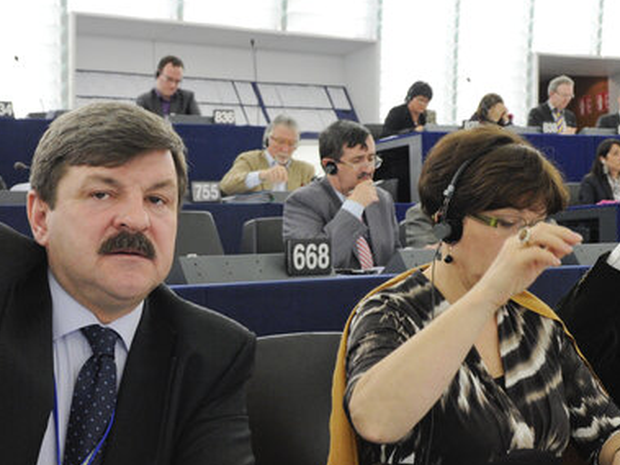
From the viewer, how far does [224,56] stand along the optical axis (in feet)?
41.3

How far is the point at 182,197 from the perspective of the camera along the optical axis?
131 cm

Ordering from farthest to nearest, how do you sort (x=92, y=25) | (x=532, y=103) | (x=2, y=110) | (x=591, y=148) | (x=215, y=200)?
(x=532, y=103) → (x=92, y=25) → (x=591, y=148) → (x=2, y=110) → (x=215, y=200)

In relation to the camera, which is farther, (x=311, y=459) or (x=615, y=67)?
(x=615, y=67)

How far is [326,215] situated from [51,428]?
10.6 ft

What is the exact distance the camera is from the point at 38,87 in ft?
35.1

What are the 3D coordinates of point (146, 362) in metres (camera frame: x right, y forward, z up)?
(-0.23, 1.15, -0.18)

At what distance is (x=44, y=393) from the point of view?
104 cm

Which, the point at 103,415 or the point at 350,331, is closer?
the point at 103,415

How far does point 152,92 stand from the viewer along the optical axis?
25.8 ft

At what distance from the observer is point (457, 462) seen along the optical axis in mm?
1410

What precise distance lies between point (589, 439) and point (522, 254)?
19.9 inches

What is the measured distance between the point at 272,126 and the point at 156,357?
5195 millimetres

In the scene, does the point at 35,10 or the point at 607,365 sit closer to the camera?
the point at 607,365

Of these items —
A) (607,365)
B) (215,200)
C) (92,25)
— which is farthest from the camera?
(92,25)

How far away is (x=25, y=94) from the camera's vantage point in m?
10.6

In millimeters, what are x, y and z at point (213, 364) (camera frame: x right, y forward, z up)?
(-138, 1189, -188)

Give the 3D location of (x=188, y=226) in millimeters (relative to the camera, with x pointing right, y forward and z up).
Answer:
(-607, 4202, 29)

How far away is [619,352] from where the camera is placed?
206 centimetres

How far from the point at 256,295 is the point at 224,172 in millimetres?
4390

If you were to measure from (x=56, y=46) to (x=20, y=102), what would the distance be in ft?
2.80

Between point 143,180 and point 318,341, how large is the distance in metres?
0.67

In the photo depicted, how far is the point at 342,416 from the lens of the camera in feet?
4.72
